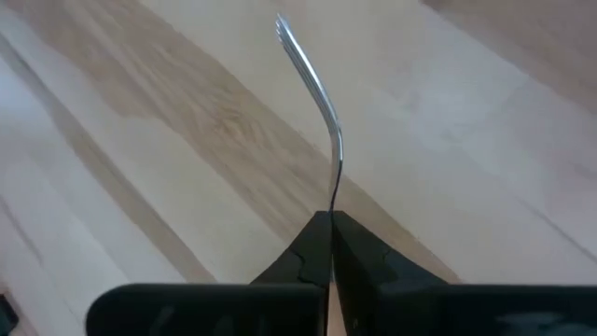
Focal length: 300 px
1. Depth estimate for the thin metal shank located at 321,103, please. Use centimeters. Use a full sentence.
The thin metal shank located at 321,103 lies at roughly 15.2 cm from the camera.
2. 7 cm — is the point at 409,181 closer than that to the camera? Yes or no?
no
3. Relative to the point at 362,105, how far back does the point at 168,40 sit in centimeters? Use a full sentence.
How much farther the point at 168,40 is than the point at 362,105 from the camera: 3.1 cm.
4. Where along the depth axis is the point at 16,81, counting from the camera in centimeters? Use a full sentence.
From the lens, the point at 16,81 is about 21.0 cm away.
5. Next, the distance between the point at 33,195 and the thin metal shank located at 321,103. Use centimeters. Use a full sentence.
The distance of the point at 33,195 from the thin metal shank located at 321,103 is about 20.1 cm.
